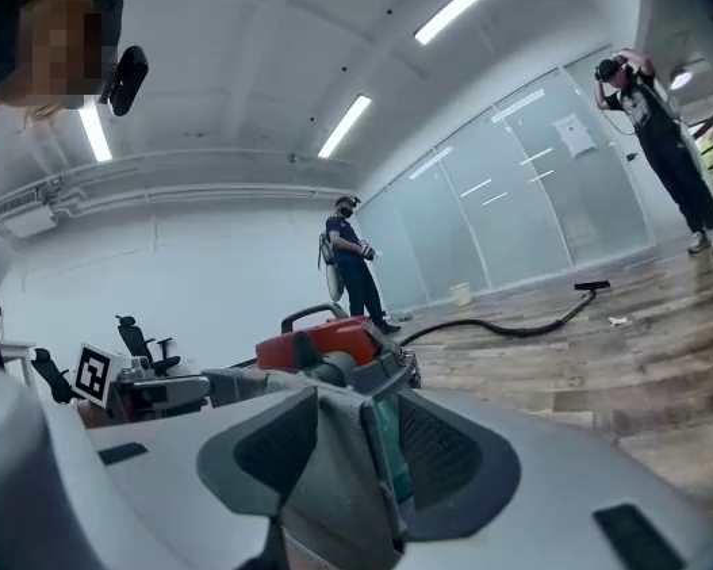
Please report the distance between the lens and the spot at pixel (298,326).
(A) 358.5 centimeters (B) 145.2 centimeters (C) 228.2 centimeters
(A) 358.5 centimeters

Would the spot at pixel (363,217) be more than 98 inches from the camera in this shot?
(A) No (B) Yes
(B) Yes

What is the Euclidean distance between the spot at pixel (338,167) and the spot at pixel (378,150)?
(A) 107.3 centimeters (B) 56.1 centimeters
(A) 107.3 centimeters

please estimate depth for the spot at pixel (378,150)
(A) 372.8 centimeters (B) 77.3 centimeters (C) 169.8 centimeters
(A) 372.8 centimeters

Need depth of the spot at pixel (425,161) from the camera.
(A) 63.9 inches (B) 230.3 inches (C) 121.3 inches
(C) 121.3 inches

